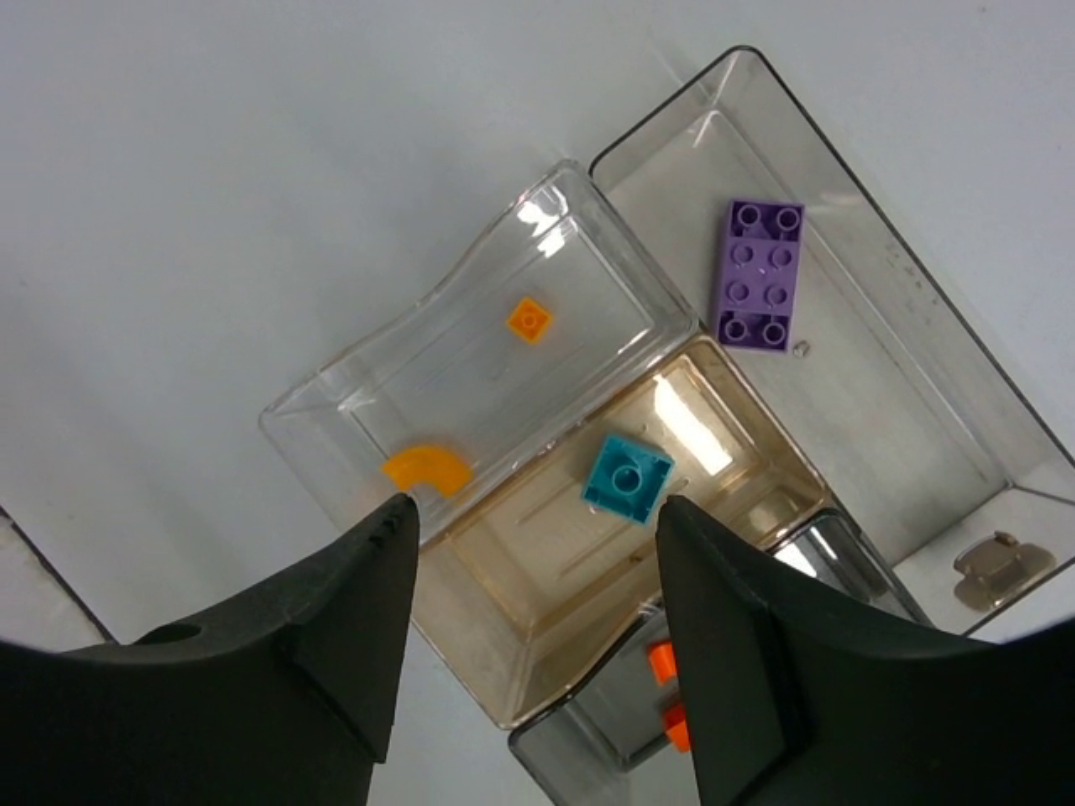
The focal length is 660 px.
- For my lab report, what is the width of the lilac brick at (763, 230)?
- ~31 millimeters
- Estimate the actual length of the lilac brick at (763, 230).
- ~62 millimeters
